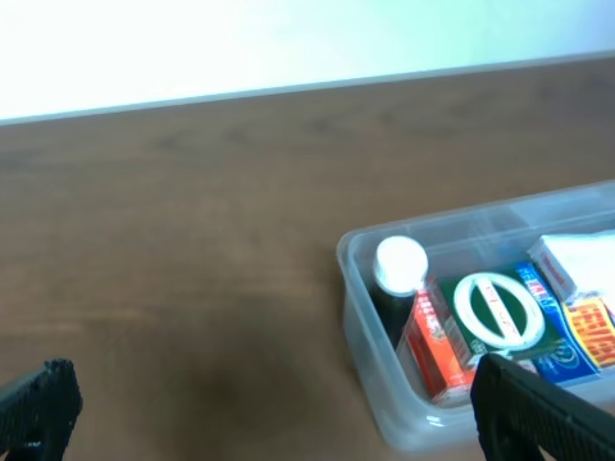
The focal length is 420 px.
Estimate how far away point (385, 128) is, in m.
0.54
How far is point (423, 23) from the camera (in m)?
0.56
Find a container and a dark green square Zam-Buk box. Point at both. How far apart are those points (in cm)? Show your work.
Container: pixel (474, 238), depth ≈ 31.8 cm
Dark green square Zam-Buk box: pixel (495, 320), depth ≈ 27.6 cm
Gap in the image plane ≈ 5.4 cm
Depth gap = 31.8 − 27.6 = 4.2 cm
Distance = √(gap in the image plane² + depth gap²) = √(5.4² + 4.2²) = 6.8 cm
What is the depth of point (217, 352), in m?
0.34
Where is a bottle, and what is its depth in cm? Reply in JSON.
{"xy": [400, 260], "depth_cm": 24.9}
